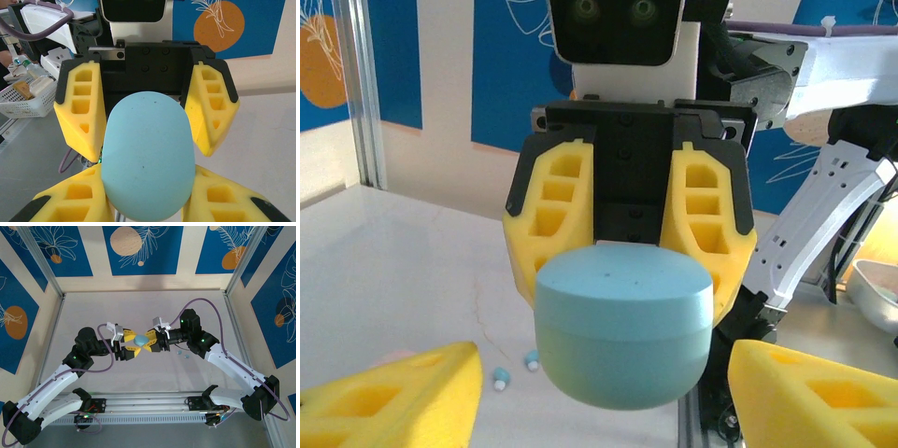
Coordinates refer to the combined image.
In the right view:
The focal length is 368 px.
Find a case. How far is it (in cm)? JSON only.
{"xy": [623, 327], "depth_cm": 6.7}
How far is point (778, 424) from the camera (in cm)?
6.6
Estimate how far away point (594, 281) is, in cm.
7.7
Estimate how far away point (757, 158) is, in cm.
68.5
